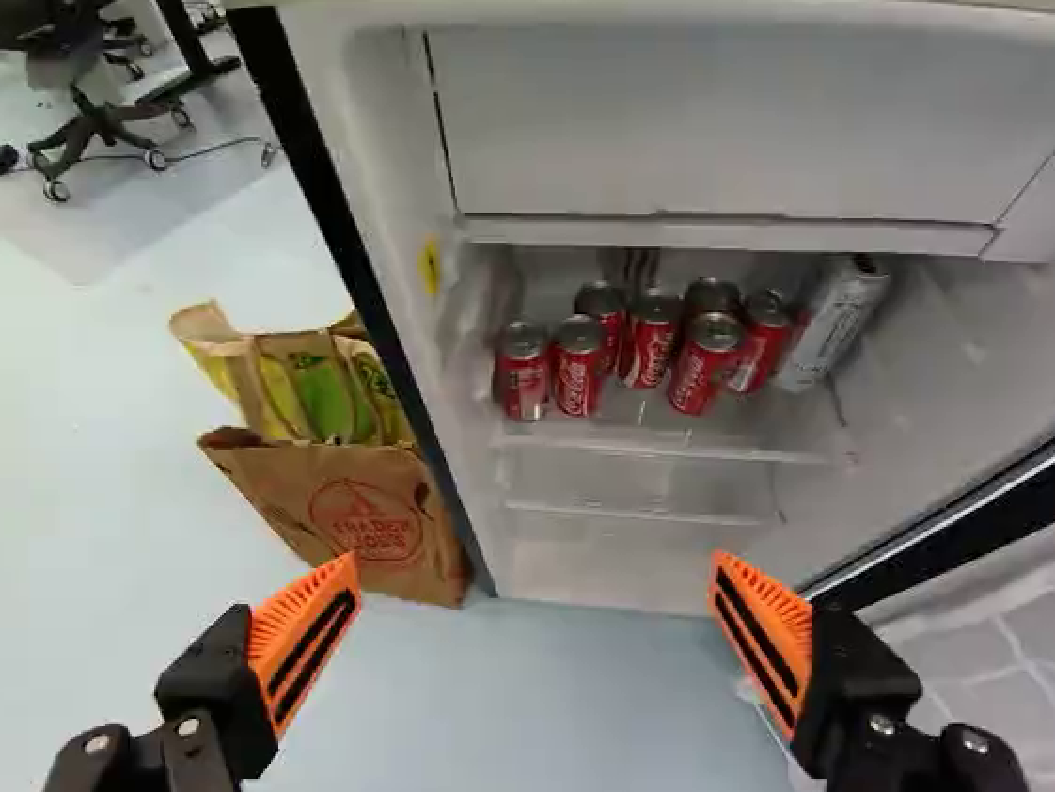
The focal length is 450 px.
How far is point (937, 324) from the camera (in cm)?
37.0
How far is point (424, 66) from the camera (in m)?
0.221
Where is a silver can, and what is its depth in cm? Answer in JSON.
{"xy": [852, 286], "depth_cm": 40.6}
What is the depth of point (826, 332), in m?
0.447
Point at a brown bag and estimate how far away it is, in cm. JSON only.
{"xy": [367, 499], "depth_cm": 64.3}
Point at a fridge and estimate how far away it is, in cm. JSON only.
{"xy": [497, 151], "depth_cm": 25.6}
